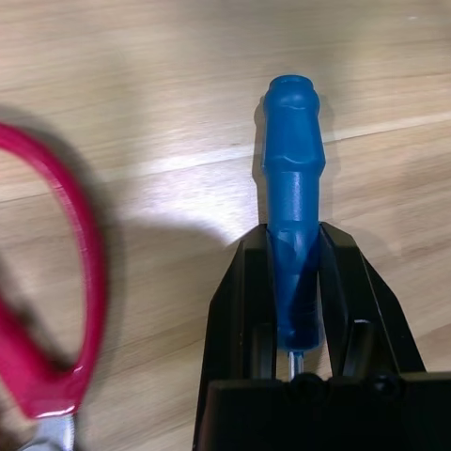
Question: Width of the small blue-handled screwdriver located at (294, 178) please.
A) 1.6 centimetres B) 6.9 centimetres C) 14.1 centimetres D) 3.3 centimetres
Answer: A

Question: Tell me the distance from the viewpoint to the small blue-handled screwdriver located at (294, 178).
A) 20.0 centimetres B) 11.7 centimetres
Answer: B

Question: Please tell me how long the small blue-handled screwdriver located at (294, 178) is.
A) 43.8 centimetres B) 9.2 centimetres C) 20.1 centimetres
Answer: B

